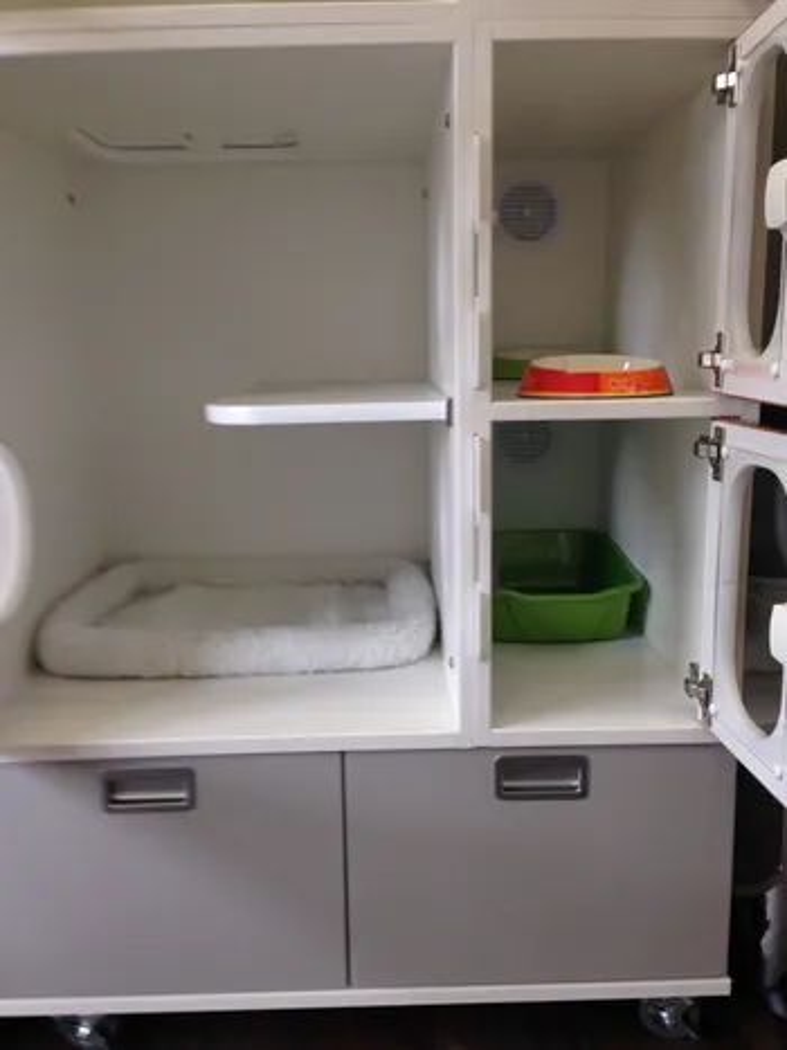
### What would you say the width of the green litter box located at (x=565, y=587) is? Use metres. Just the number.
0.21

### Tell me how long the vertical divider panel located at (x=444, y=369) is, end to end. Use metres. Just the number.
0.79

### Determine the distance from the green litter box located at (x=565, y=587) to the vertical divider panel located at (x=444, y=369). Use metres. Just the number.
0.48

